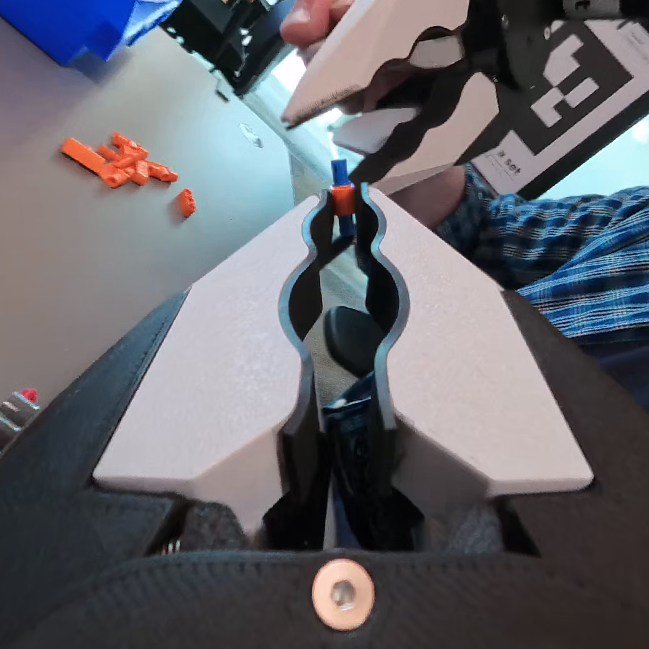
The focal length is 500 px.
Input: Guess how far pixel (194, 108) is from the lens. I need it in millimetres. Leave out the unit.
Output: 482
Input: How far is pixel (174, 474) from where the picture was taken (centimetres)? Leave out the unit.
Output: 6.9
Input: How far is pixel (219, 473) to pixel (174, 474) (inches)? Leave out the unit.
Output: 0.2
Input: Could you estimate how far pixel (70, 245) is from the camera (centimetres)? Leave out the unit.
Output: 26.5
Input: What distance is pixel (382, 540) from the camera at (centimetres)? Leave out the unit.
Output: 17.9
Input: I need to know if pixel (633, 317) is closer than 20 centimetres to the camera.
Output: No.
